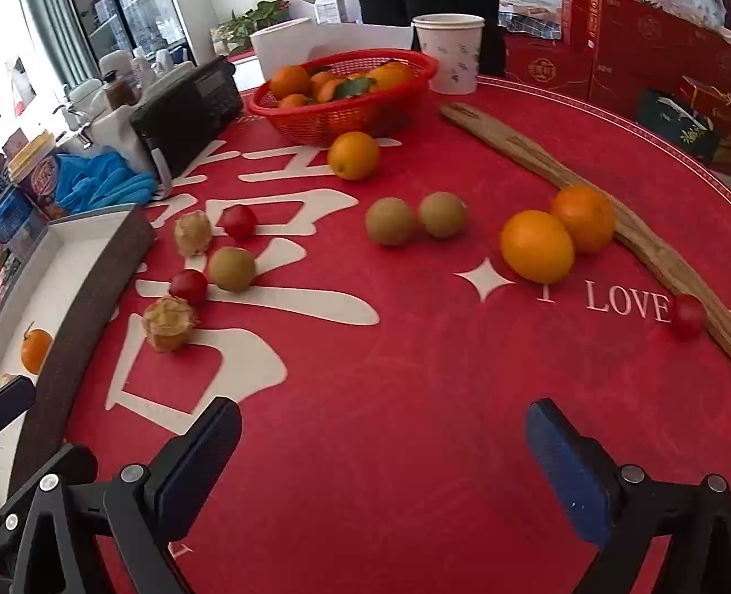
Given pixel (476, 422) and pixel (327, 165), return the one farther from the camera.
Pixel (327, 165).
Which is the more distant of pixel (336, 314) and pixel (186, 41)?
Pixel (186, 41).
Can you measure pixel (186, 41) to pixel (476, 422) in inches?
Approx. 86 inches.
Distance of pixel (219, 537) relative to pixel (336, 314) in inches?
Approx. 5 inches.
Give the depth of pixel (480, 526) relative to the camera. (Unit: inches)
Approx. 4 inches.
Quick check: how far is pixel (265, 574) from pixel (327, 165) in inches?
Approx. 10 inches.
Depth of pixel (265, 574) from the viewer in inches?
Approx. 4 inches.
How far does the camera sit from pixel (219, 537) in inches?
Approx. 4 inches.
